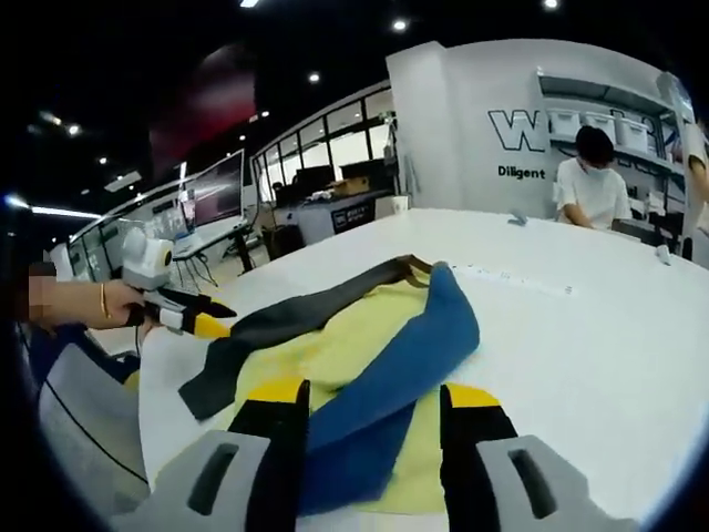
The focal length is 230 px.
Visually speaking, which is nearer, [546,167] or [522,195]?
[546,167]

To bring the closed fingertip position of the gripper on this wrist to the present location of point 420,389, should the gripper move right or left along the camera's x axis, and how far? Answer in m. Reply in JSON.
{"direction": "right", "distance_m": 0.037}

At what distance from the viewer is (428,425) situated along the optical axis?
168 millimetres

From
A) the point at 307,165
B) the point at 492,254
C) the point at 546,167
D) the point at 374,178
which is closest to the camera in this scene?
the point at 492,254

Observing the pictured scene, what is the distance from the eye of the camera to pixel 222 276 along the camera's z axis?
114.80 inches

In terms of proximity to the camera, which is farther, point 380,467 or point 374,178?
point 374,178

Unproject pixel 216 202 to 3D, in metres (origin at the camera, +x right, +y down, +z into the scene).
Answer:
(-0.540, -0.275, 0.684)

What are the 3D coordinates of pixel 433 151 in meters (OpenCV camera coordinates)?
(0.722, -1.386, 2.214)

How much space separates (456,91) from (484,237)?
96.02 inches

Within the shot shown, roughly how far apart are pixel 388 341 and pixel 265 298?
28.8 cm

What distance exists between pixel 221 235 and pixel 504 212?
257.8cm

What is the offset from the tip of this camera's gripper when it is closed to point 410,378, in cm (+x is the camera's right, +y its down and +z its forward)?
(2.8, 3.5, 6.9)

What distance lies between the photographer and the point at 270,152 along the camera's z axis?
5.236 metres

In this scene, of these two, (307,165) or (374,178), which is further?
(307,165)

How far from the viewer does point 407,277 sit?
0.417 meters

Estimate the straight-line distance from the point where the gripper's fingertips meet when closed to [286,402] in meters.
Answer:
0.065

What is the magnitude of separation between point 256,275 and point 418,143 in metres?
2.428

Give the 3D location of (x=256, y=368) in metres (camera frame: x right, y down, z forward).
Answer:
(-0.123, 0.100, 0.228)

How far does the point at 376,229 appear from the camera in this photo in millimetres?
812

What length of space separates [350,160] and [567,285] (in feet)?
13.760

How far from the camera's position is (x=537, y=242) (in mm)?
514

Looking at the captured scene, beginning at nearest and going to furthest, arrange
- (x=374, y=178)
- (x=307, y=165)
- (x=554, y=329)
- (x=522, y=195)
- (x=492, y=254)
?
(x=554, y=329) → (x=492, y=254) → (x=522, y=195) → (x=374, y=178) → (x=307, y=165)

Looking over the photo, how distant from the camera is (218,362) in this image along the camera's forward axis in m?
0.246

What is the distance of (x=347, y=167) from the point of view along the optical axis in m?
3.763

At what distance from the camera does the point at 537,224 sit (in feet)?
2.179

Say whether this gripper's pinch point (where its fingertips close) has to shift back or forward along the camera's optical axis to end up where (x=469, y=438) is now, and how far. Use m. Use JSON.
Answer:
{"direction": "back", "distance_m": 0.068}

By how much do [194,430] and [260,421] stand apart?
0.217 m
